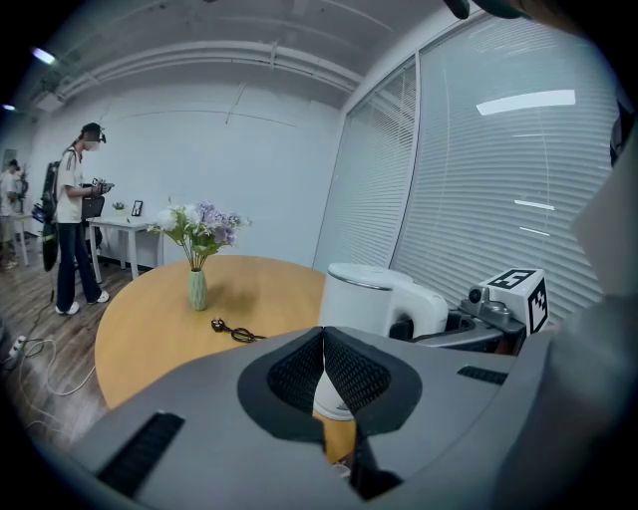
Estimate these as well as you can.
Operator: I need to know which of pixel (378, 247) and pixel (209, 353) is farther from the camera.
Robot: pixel (378, 247)
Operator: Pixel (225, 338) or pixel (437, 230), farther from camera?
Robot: pixel (437, 230)
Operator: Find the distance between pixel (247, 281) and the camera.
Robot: about 62 cm
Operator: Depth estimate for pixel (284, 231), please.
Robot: about 167 cm
